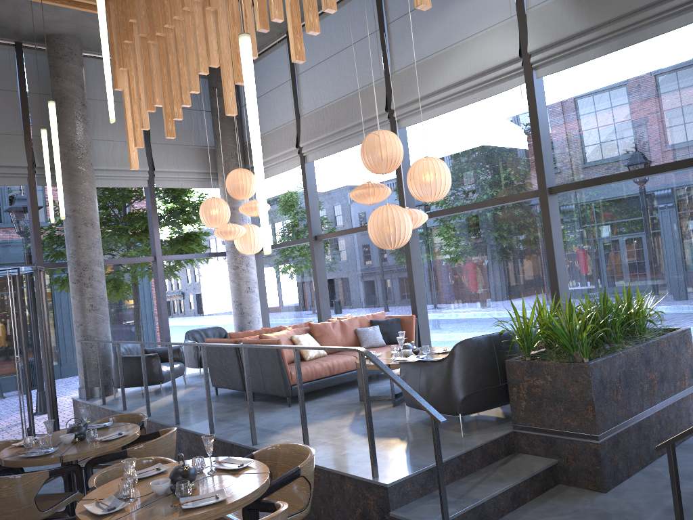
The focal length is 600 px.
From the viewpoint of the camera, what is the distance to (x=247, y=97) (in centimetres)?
275

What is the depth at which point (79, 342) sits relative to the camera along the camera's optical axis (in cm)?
873

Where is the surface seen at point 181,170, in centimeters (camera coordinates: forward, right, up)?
(1037, -285, 155)

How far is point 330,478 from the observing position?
4.25 meters

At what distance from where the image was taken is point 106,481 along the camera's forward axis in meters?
4.06

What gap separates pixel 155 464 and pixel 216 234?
5.06 m

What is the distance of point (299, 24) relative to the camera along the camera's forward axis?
500 centimetres

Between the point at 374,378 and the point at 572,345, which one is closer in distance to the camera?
the point at 572,345

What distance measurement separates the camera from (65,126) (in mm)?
8797

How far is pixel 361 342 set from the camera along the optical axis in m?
7.59

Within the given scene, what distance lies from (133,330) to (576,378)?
1616 centimetres

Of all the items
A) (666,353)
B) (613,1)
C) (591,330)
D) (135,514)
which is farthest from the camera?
(613,1)

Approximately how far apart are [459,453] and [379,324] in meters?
3.66

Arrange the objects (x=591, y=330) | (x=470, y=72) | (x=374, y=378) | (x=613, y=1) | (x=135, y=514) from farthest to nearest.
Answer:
(x=374, y=378), (x=470, y=72), (x=613, y=1), (x=591, y=330), (x=135, y=514)

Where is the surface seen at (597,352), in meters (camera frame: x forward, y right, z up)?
(4.85, 2.03, -0.75)

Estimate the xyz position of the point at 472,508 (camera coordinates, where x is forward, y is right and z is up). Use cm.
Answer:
(377, 79, -156)

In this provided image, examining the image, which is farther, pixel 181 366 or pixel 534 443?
pixel 181 366

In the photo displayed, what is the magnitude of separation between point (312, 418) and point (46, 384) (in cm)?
508

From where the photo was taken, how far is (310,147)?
9337mm

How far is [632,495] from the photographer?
4064 mm

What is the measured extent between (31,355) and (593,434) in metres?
16.0

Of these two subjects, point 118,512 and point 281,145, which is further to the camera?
point 281,145

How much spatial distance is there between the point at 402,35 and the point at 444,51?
79 cm
